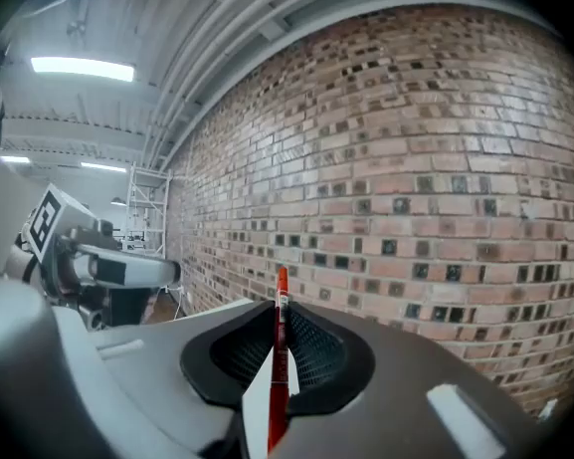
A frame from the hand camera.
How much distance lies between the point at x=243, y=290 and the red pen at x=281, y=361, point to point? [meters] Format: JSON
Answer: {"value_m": 0.774}
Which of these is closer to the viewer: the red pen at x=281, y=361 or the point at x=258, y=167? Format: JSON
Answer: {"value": "red pen at x=281, y=361"}
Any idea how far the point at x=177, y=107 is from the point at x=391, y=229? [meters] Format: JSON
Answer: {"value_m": 2.489}
